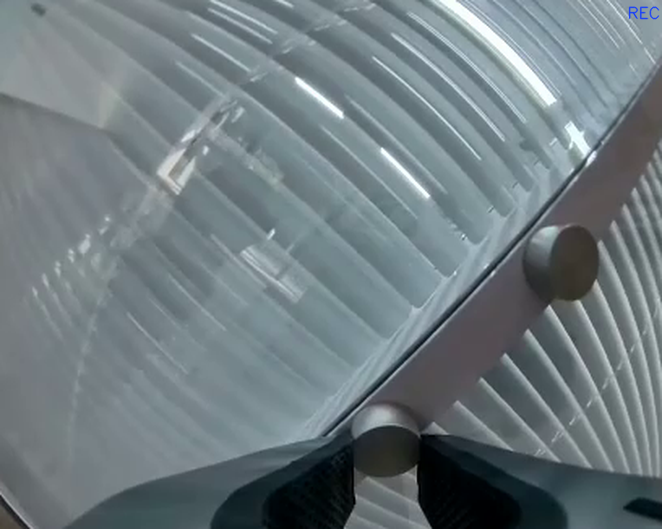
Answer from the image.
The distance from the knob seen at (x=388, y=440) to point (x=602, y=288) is 19.0 cm.
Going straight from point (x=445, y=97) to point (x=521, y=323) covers 12.0 cm.
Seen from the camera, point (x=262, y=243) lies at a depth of 12.0 cm.
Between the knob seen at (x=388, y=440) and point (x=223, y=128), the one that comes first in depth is the knob seen at (x=388, y=440).
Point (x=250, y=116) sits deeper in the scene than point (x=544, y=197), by 2.6 cm.
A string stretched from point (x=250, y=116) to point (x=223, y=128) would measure 1.5 cm.
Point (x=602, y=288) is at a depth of 11.3 cm.
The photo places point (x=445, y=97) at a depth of 11.1 cm.
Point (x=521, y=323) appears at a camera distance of 8.5 cm.
